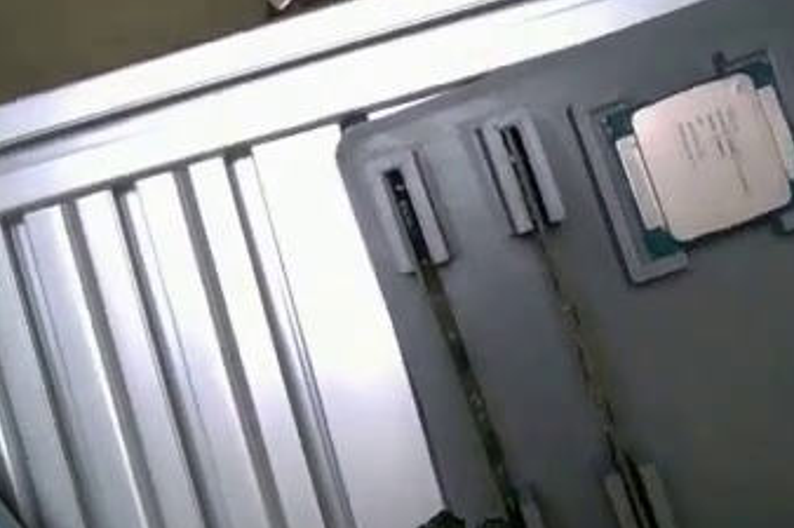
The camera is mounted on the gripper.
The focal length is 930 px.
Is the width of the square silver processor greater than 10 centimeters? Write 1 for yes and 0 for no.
0
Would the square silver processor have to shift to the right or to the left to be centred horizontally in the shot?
left
